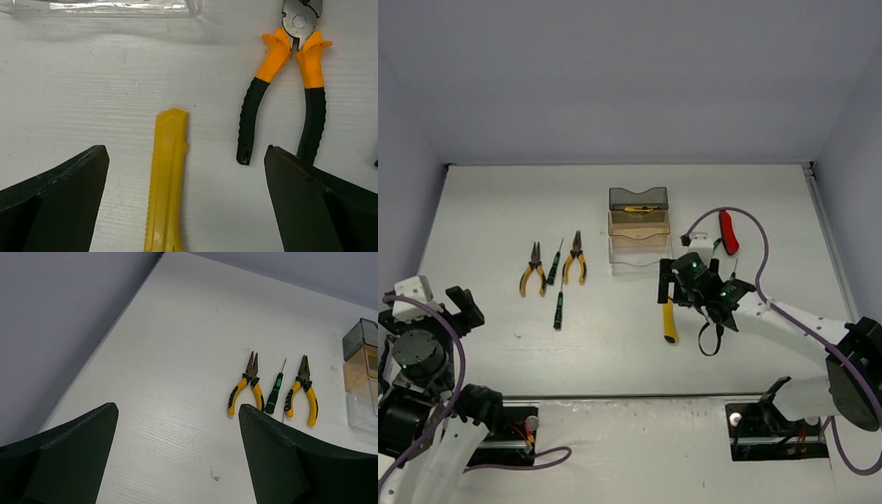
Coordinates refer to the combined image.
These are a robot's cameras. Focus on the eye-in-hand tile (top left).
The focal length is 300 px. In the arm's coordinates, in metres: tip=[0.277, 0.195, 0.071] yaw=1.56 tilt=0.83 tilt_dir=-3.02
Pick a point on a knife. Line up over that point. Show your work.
Knife: at (165, 231)
Where the gripper would land: (200, 135)
Error right in the picture ≈ -0.024 m
Error up in the picture ≈ -0.067 m
Picture right, in the arm's axes = (cos(yaw), sin(yaw)) = (cos(1.56), sin(1.56)) = (0.011, 1.000)
Picture up, in the arm's axes = (-sin(yaw), cos(yaw)) = (-1.000, 0.011)
Move = error right × picture right + error up × picture up = -0.024 × (0.011, 1.000) + (-0.067) × (-1.000, 0.011) = (0.067, -0.025) m
Target = tip + move = (0.277, 0.195) + (0.067, -0.025) = (0.344, 0.170) m
Distance to move = √(0.067² + (-0.025)²) = 0.072 m
Lined up already (within 0.02 m)? 0.072 ≥ 0.02, so no
